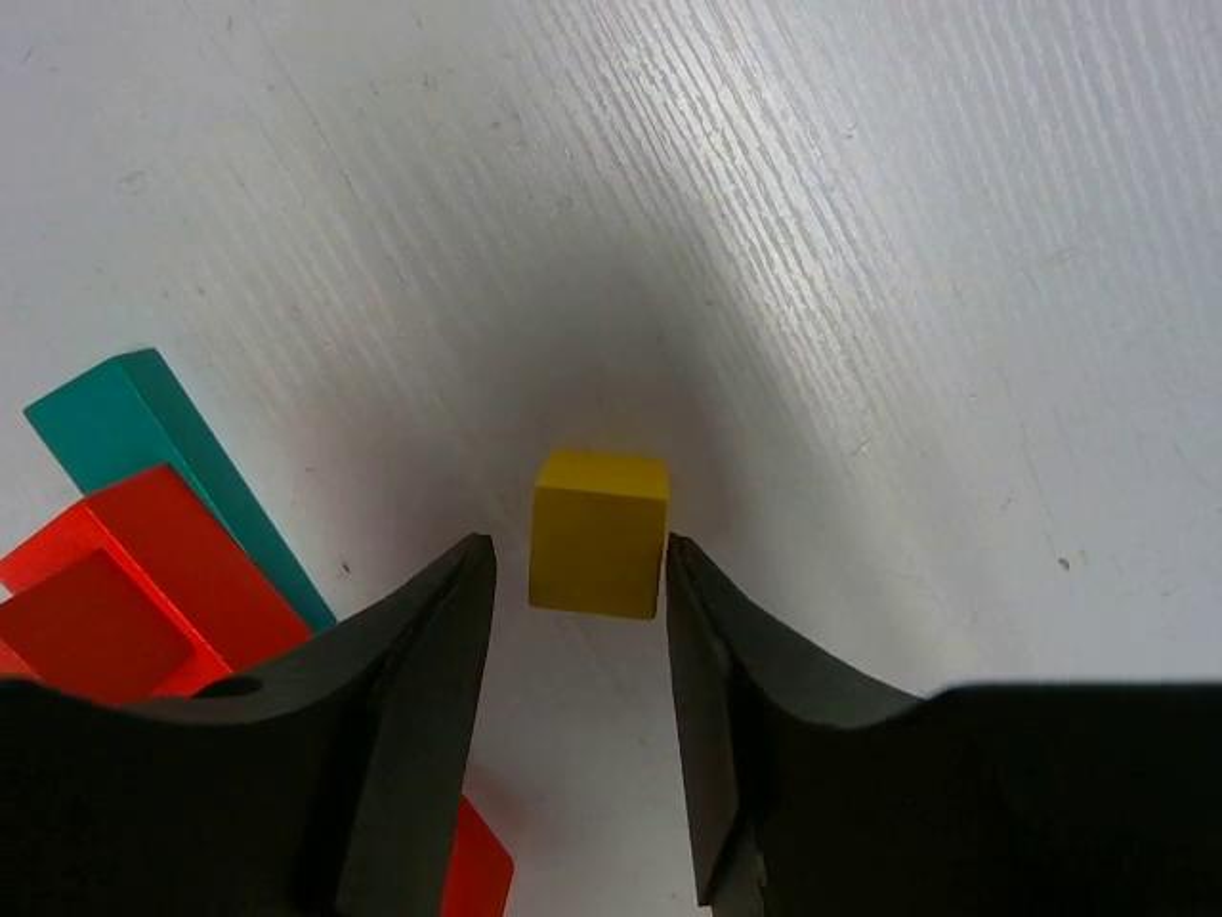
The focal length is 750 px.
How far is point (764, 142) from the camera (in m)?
0.139
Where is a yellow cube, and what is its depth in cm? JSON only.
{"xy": [598, 533], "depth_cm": 13.9}
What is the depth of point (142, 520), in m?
0.137
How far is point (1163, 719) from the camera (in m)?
0.034
